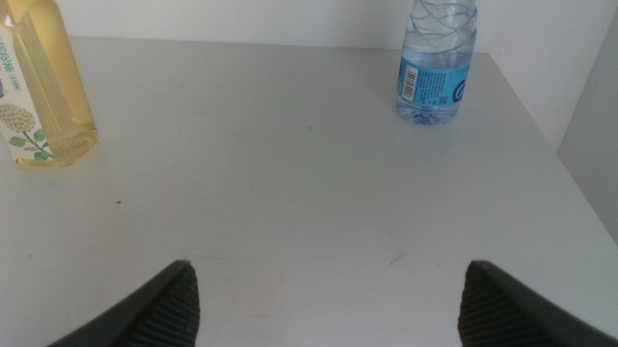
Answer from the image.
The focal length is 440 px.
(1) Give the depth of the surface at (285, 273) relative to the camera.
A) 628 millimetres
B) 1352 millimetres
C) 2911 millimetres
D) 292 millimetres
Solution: D)
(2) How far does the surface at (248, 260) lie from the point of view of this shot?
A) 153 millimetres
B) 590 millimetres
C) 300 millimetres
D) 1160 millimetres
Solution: C)
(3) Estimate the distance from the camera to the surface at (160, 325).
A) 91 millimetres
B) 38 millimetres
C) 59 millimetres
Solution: A)
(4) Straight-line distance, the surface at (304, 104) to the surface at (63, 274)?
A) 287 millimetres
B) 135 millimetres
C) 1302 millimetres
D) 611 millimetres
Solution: A)
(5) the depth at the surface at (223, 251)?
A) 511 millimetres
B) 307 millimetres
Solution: B)
